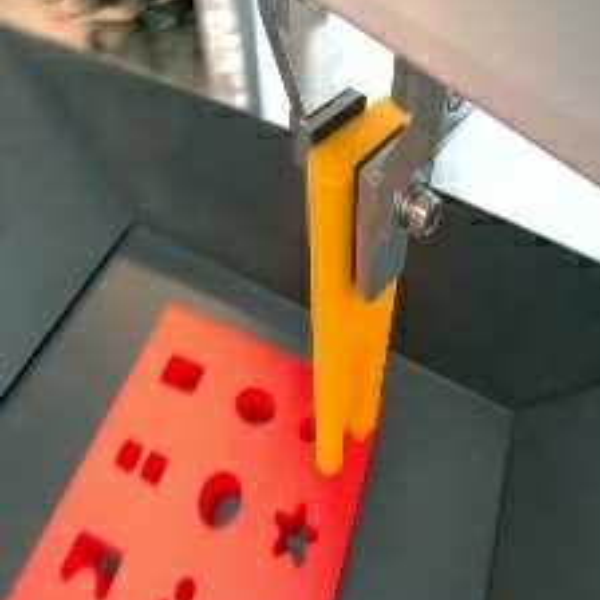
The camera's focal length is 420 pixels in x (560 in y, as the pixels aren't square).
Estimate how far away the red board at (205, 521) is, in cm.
33.7
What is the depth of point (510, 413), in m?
0.446
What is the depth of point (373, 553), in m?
0.381
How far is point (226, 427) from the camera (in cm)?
37.4
